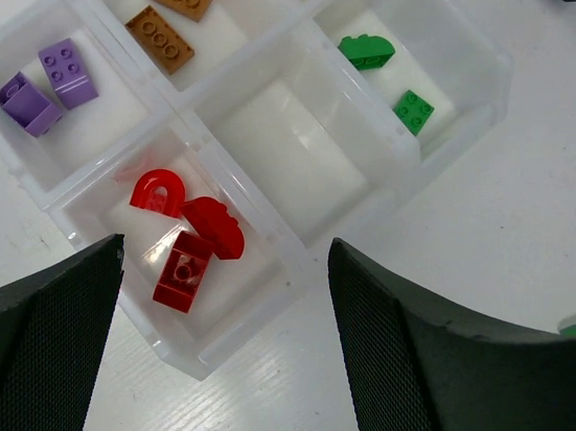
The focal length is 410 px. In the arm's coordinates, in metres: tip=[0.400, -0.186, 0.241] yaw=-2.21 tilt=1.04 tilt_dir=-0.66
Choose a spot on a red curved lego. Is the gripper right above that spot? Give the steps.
Red curved lego: at (159, 192)
Spot straight below the gripper: (224, 251)
Error right in the image: about -0.060 m
Error up in the image: about 0.052 m
Image right, in the arm's axes = (cos(yaw), sin(yaw)) = (cos(-2.21), sin(-2.21)) = (-0.597, -0.803)
Image up, in the arm's axes = (-sin(yaw), cos(yaw)) = (0.803, -0.597)
Move = error right * image right + error up * image up = -0.060 * (-0.597, -0.803) + 0.052 * (0.803, -0.597) = (0.078, 0.017) m
Target = tip + move = (0.400, -0.186) + (0.078, 0.017) = (0.478, -0.169) m
Distance to move = sqrt(0.078^2 + 0.017^2) = 0.080 m
Lined up (within 0.02 m)? 0.080 >= 0.02, so no
